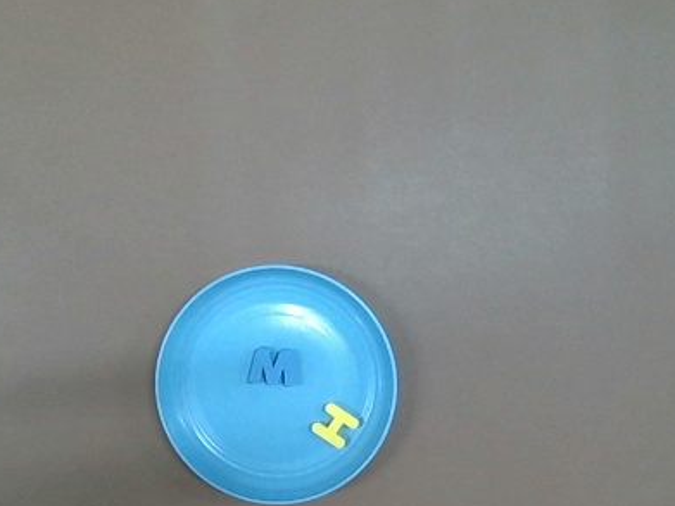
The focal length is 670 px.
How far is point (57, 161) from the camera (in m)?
0.554
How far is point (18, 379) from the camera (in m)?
0.575
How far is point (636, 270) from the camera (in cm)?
54.9
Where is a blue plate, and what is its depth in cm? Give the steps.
Location: (275, 380)
Endpoints: (156, 385), (396, 385)
Apparent span = 396 − 156 = 240 px
True span ≈ 19.7 cm
Depth = focal length × true span / apparent span = 670 × 19.7 / 240 = 55.0 cm
